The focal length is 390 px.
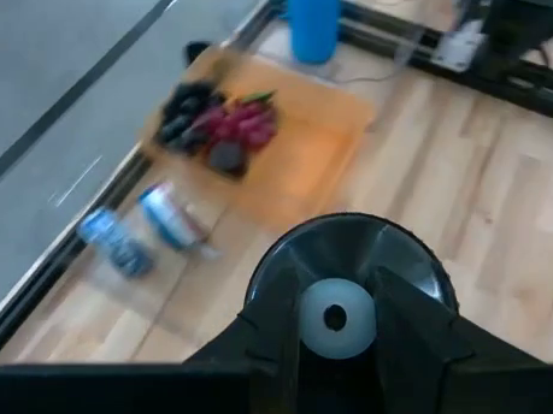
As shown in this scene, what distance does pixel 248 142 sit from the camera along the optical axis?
0.535 meters

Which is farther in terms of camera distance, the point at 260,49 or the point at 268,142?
the point at 260,49

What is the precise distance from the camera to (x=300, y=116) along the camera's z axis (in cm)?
57.2

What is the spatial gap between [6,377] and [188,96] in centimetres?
49.9

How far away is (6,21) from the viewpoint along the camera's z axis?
202.8cm

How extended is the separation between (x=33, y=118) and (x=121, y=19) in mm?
663

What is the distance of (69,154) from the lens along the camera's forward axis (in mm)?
1648

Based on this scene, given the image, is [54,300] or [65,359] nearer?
[65,359]

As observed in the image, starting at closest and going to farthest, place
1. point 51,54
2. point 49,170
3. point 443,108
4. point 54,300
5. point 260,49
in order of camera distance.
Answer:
point 54,300
point 443,108
point 260,49
point 49,170
point 51,54

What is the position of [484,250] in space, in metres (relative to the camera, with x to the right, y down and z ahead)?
(0.259, 0.054, 0.465)

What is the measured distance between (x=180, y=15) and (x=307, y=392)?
2183 mm

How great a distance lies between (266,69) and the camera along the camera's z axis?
544 mm

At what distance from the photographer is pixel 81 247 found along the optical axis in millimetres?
500

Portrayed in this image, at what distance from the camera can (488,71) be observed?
557 millimetres

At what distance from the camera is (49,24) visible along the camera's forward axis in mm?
2004

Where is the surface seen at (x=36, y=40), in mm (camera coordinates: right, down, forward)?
(-1156, -807, 1957)

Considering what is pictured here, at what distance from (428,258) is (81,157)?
175.6 cm

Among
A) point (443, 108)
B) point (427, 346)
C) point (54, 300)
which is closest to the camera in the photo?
point (427, 346)

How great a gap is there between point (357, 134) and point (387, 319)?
0.437m

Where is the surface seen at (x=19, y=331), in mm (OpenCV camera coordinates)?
(-295, 144, 463)

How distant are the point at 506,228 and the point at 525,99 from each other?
0.212 meters

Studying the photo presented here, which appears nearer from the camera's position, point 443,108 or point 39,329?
point 39,329

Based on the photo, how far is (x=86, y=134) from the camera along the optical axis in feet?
5.544
